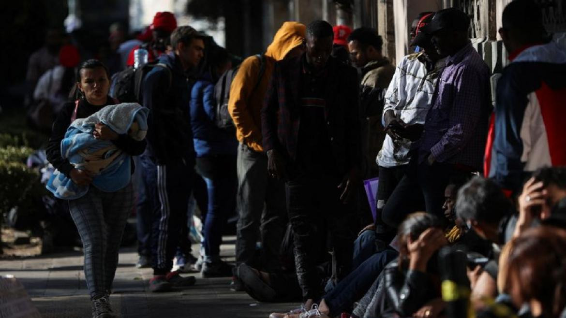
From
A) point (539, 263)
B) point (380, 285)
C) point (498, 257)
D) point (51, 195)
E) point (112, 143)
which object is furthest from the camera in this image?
point (51, 195)

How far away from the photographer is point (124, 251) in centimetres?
2343

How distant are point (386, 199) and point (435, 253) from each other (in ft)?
14.0

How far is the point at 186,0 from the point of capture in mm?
64209

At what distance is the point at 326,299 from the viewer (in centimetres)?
1364

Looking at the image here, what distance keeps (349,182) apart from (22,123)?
22461mm

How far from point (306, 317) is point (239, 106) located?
11.3 ft

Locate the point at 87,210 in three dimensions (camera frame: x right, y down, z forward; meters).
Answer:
(-1.29, 0.34, 14.82)

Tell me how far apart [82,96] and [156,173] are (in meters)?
2.43

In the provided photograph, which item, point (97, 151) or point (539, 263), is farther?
point (97, 151)

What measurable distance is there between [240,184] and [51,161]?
2622mm

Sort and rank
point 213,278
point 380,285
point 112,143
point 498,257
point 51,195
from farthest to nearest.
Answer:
1. point 51,195
2. point 213,278
3. point 112,143
4. point 380,285
5. point 498,257

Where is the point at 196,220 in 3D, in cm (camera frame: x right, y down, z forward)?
(-87, 62, 2253)

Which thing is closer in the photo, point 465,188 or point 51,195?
point 465,188

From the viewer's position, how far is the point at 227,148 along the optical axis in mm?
19393

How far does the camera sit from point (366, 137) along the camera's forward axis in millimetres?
17243

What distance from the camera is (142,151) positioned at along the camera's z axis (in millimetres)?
15413

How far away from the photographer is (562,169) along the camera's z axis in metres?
10.1

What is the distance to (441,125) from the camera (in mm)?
13670

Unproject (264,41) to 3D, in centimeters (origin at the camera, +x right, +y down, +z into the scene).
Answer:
(-44, -281, 5384)

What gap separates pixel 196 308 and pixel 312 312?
260cm

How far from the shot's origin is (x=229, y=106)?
17.3 metres

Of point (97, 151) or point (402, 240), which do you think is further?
point (97, 151)
